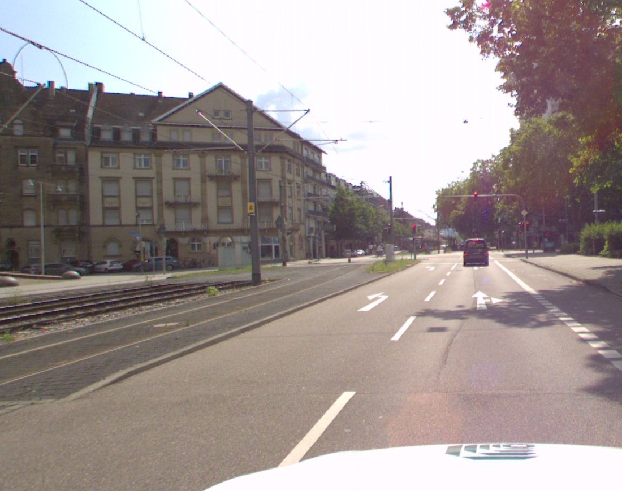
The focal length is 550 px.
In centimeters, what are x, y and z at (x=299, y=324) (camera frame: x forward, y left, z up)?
(1114, 8, -150)

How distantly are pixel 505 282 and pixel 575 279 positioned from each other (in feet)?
9.92

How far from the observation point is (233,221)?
80125 mm

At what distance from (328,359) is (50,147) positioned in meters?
77.2

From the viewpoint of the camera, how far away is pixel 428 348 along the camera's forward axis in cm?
775

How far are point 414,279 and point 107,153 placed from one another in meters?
62.9

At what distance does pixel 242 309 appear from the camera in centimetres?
1459

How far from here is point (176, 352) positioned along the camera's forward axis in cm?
842

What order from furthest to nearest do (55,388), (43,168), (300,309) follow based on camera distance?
(43,168) → (300,309) → (55,388)

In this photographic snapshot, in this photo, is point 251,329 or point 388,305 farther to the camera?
point 388,305

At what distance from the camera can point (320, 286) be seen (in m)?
20.8

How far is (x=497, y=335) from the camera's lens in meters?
8.33

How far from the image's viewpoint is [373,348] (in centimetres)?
802

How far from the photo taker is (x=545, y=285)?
59.3ft

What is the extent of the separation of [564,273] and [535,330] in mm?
15910

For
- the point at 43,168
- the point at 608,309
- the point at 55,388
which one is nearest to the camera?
the point at 55,388

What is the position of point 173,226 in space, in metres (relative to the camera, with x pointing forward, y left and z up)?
(79.26, 16.02, 2.49)

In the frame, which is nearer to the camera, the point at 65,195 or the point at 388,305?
the point at 388,305

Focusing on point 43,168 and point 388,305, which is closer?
point 388,305

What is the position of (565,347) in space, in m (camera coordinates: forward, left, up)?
(6.94, -3.46, -1.42)

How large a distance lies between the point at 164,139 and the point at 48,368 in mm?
74022

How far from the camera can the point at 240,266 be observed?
4537 cm

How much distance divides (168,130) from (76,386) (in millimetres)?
76020
